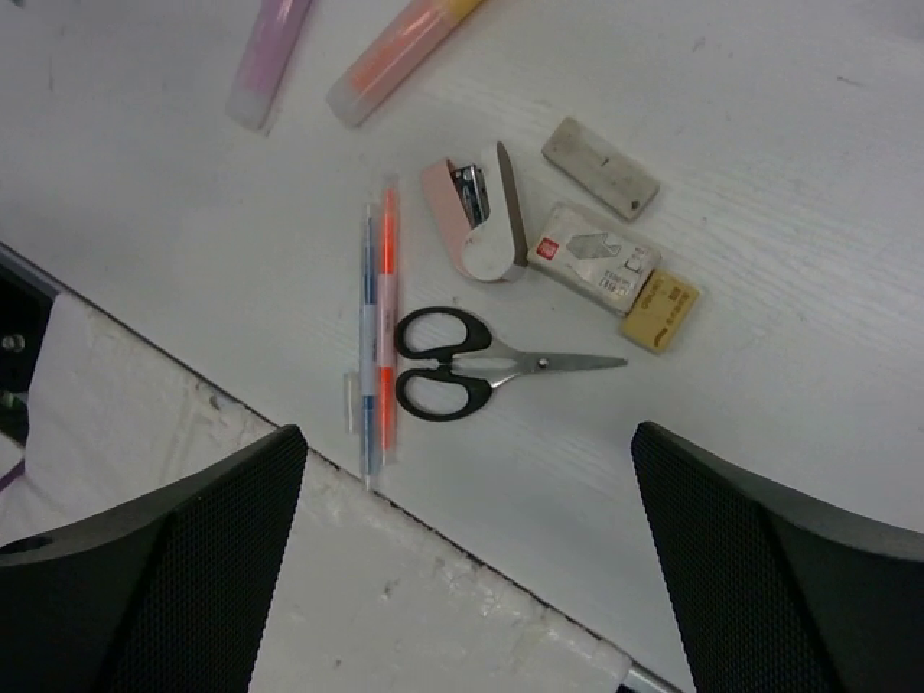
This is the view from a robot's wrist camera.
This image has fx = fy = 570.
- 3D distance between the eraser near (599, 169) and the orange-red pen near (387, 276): 0.118 m
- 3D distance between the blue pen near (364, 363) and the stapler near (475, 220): 0.098 m
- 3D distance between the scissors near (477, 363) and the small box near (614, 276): 0.081 m
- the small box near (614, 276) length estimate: 0.051 m
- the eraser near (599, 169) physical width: 0.023 m
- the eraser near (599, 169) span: 0.054 m
